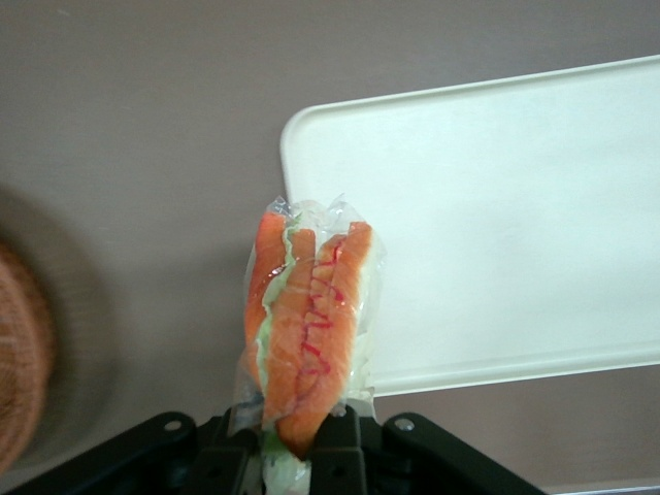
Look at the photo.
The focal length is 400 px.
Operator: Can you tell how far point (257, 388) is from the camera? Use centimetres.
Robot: 11.9
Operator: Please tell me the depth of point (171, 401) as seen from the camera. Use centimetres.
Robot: 39.4
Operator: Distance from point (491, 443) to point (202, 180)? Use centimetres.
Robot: 37.2
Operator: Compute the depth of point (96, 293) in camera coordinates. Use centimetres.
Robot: 37.6
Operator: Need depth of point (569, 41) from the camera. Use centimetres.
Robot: 32.6
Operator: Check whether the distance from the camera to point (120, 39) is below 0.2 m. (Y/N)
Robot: N.
